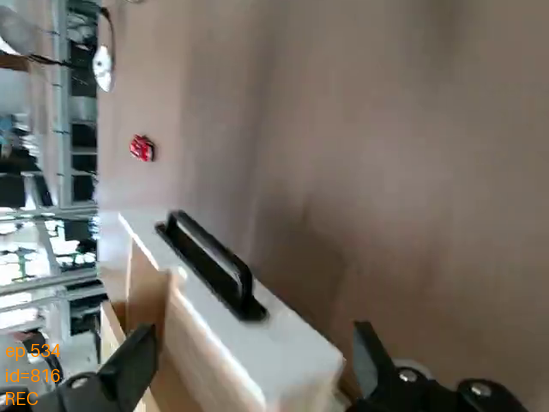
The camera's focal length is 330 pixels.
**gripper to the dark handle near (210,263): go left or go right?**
Left.

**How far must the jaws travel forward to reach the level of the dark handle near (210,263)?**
~164 millimetres.

